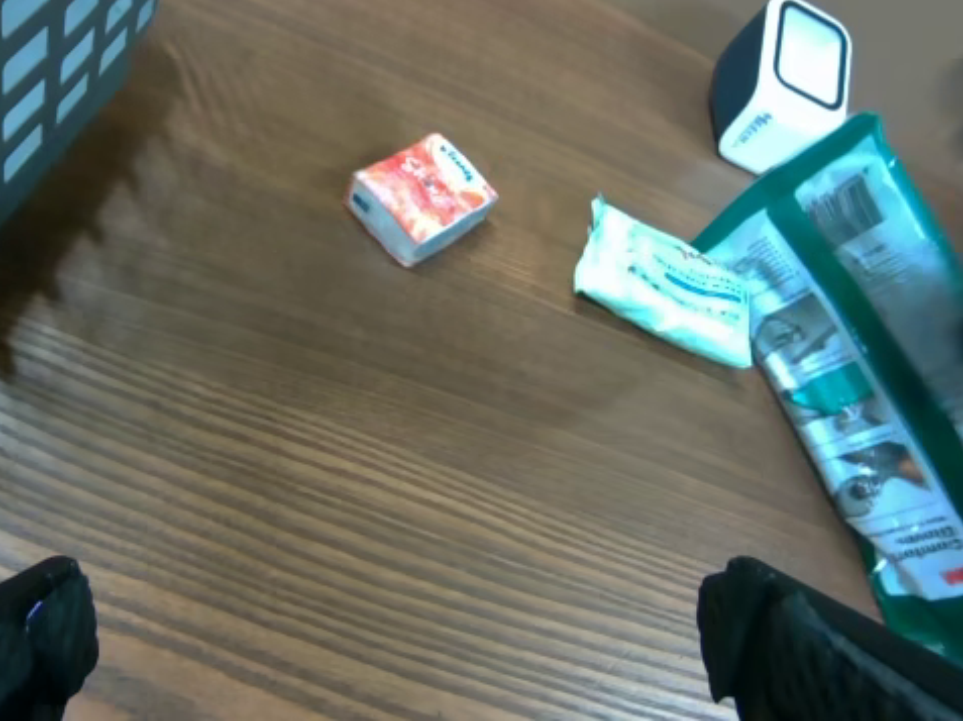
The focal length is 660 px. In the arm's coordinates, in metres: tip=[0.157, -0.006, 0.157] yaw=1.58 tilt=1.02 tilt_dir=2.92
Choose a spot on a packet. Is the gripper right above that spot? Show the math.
Packet: pixel (645, 275)
Where the gripper would land: (229, 676)
Error right in the picture ≈ 0.208 m
Error up in the picture ≈ 0.222 m
Picture right, in the arm's axes = (cos(yaw), sin(yaw)) = (cos(1.58), sin(1.58)) = (-0.009, 1.000)
Picture up, in the arm's axes = (-sin(yaw), cos(yaw)) = (-1.000, -0.009)
Move = error right × picture right + error up × picture up = 0.208 × (-0.009, 1.000) + 0.222 × (-1.000, -0.009) = (-0.224, 0.206) m
Target = tip + move = (0.157, -0.006) + (-0.224, 0.206) = (-0.067, 0.200) m
Length of the move = √((-0.224)² + 0.206²) = 0.304 m
Lined up (within 0.02 m)? 0.304 ≥ 0.02, so no
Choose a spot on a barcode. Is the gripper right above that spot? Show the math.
Barcode: pixel (842, 213)
Where the gripper would land: (229, 676)
Error right in the picture ≈ 0.282 m
Error up in the picture ≈ 0.232 m
Picture right, in the arm's axes = (cos(yaw), sin(yaw)) = (cos(1.58), sin(1.58)) = (-0.009, 1.000)
Picture up, in the arm's axes = (-sin(yaw), cos(yaw)) = (-1.000, -0.009)
Move = error right × picture right + error up × picture up = 0.282 × (-0.009, 1.000) + 0.232 × (-1.000, -0.009) = (-0.235, 0.280) m
Target = tip + move = (0.157, -0.006) + (-0.235, 0.280) = (-0.078, 0.274) m
Length of the move = √((-0.235)² + 0.280²) = 0.366 m
Lined up (within 0.02 m)? 0.366 ≥ 0.02, so no
